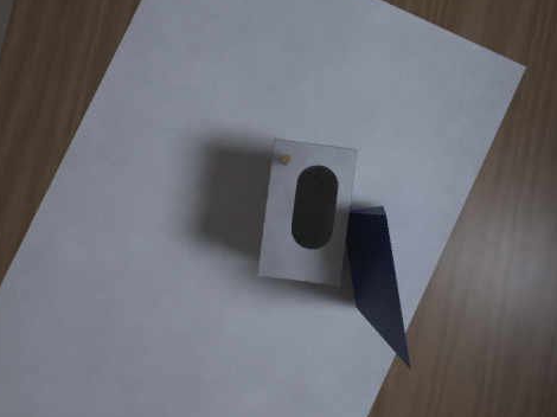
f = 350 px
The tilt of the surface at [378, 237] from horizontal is 90°.
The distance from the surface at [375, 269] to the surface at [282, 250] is 6 centimeters.
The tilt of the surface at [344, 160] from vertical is 90°.
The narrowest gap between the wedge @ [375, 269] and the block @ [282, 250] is 1 centimeter.
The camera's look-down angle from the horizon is 88°.
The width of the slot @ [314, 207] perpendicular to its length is 3 centimeters.
